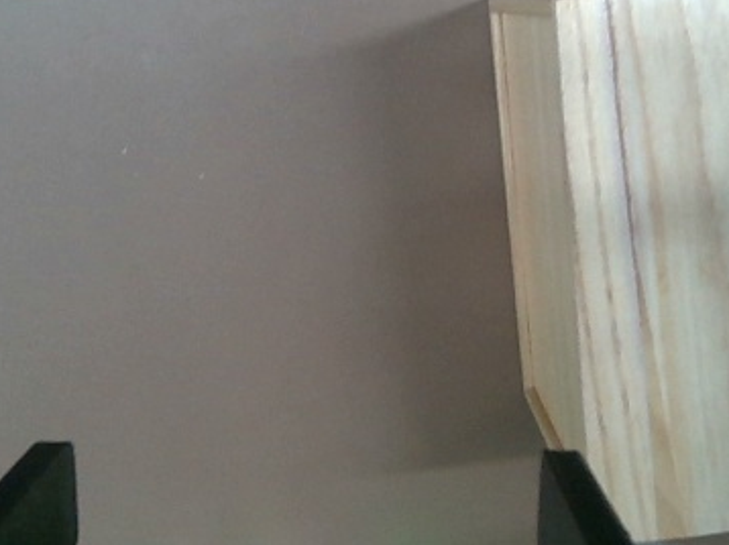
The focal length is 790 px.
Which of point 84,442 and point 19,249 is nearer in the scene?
point 19,249

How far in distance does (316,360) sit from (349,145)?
0.637 feet

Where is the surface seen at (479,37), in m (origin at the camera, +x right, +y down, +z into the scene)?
(0.091, -0.187, 0.613)

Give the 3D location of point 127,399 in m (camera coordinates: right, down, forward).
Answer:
(-0.211, 0.112, 0.713)

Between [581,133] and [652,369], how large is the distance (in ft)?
0.496

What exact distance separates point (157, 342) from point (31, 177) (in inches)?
6.93

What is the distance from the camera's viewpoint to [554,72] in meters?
0.431

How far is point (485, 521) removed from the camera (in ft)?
2.495

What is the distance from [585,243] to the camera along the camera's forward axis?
44.9 cm

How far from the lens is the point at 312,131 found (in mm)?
636

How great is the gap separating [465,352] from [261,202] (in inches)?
8.72

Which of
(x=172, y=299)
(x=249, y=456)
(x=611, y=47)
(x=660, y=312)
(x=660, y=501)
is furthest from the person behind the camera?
(x=249, y=456)

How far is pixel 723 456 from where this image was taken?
1.630ft

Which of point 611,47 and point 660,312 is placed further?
point 660,312

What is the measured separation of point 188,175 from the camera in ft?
2.123

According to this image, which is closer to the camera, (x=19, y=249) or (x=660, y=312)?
(x=660, y=312)

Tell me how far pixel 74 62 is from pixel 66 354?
0.839 feet

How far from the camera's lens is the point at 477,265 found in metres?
0.677

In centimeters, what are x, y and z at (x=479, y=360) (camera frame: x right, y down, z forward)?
(10.1, 7.7, 70.6)

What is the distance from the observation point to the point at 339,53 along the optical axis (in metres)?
0.616

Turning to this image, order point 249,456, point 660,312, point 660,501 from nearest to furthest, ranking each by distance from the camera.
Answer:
point 660,312
point 660,501
point 249,456

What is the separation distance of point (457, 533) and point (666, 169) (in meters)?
0.453

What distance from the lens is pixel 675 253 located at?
45.2cm
